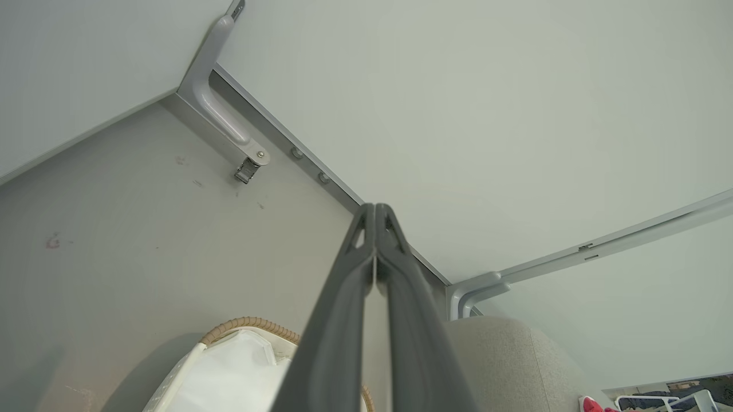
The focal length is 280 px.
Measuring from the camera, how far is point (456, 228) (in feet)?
2.51

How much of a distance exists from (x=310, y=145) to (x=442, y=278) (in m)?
0.60

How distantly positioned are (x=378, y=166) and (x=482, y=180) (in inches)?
9.73

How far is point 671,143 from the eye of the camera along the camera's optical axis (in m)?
0.52

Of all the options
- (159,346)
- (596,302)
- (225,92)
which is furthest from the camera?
(596,302)

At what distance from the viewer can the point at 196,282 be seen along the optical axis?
1.471 ft

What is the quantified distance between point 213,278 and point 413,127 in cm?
48.1

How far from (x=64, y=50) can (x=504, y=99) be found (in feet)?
2.01

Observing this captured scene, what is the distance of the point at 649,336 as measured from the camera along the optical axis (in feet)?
2.96

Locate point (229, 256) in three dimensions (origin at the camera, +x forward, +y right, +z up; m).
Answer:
(0.509, -0.253, -0.111)

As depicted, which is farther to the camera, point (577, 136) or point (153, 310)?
point (577, 136)

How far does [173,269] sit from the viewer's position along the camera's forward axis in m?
0.43

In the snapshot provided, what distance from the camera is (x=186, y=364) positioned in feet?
0.87

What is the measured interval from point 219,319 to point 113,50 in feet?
1.30

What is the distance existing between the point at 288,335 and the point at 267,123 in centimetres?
55.0

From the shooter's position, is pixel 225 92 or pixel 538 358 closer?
pixel 538 358

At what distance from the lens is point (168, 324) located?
15.56 inches

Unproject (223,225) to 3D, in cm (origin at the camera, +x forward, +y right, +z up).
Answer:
(52.6, -27.4, -5.6)

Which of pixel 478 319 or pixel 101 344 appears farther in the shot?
pixel 478 319

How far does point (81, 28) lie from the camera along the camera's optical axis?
225 mm

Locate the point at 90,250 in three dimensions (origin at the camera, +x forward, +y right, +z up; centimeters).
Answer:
(36.6, -38.2, -7.5)

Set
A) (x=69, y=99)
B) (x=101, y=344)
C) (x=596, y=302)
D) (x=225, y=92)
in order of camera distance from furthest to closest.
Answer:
1. (x=596, y=302)
2. (x=225, y=92)
3. (x=101, y=344)
4. (x=69, y=99)

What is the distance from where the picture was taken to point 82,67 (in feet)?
0.86
